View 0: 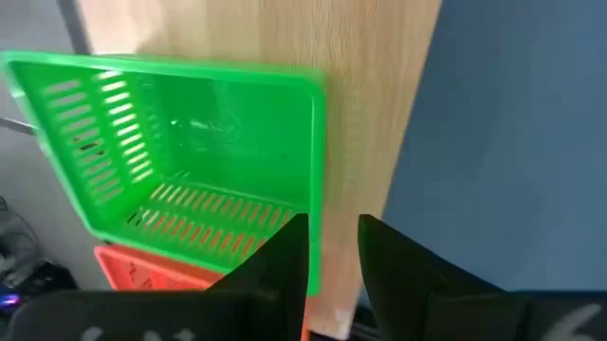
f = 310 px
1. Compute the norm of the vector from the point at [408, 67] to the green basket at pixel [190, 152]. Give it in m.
0.175
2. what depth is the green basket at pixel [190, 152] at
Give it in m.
0.248
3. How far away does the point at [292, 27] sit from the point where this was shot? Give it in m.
0.177
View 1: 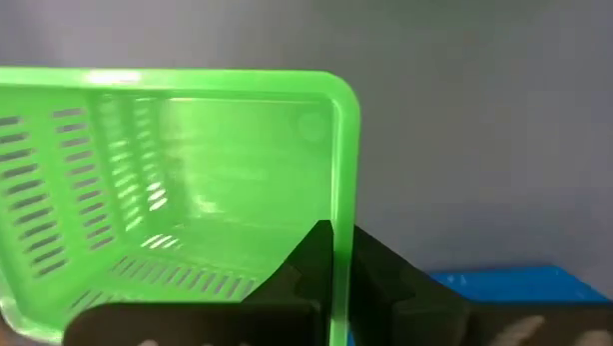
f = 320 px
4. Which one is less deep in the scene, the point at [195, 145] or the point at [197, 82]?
point at [197, 82]
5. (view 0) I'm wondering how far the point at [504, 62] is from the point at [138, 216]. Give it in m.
0.276
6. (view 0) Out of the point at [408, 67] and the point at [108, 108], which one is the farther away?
point at [108, 108]
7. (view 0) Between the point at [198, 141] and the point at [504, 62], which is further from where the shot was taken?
point at [198, 141]
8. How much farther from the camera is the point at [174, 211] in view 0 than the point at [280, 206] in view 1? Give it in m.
0.045
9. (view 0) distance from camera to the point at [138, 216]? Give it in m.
0.237
